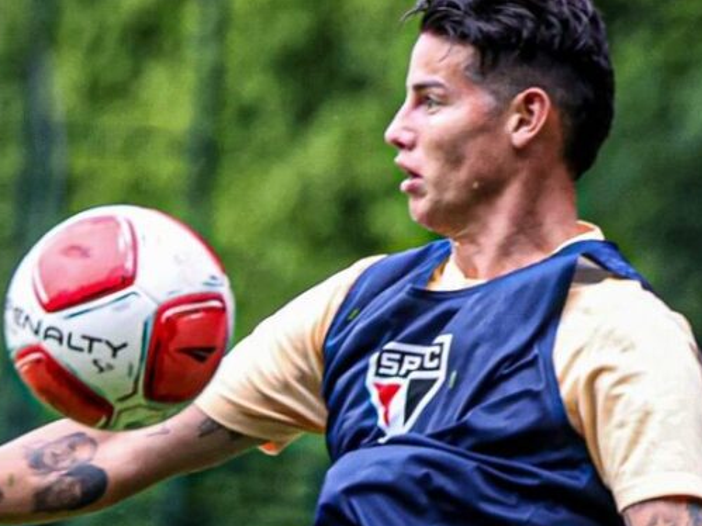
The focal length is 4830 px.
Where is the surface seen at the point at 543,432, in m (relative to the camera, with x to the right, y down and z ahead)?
(0.32, 0.28, 7.92)

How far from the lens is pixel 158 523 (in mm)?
19361

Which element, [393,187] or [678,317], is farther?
[393,187]

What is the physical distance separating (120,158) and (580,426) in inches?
559

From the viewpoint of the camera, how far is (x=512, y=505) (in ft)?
26.0

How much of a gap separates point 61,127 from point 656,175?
795 cm

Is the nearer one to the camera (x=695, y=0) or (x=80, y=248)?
(x=80, y=248)

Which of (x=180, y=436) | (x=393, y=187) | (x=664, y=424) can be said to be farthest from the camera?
(x=393, y=187)

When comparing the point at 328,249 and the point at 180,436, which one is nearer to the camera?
the point at 180,436

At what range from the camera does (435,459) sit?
315 inches

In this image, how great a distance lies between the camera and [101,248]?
894 centimetres

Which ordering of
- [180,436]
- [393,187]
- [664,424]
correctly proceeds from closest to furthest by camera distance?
[664,424] → [180,436] → [393,187]

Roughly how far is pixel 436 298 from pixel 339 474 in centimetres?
37

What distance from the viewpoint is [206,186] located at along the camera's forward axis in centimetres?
1928

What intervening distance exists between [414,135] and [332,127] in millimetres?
16141

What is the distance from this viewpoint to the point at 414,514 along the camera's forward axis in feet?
26.3

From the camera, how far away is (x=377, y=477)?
8.08 m

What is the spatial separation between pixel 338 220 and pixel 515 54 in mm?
16227

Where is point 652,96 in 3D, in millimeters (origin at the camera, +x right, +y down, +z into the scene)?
(1516, -839, 24321)

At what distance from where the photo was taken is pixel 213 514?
64.4ft

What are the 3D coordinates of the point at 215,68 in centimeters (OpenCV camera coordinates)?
(-55, -79, 1953)

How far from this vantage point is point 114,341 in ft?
28.7

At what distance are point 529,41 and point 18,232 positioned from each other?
10.6 m
